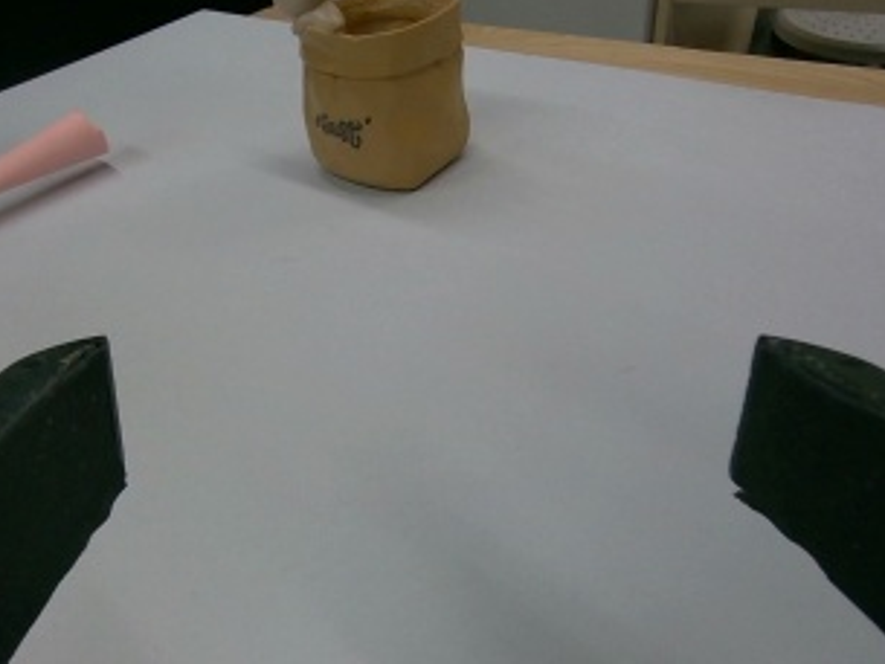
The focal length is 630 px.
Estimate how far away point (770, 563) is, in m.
0.15
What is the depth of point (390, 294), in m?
0.25
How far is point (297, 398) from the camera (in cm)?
21.9
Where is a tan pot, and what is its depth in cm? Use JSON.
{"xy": [384, 91], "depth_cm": 27.9}
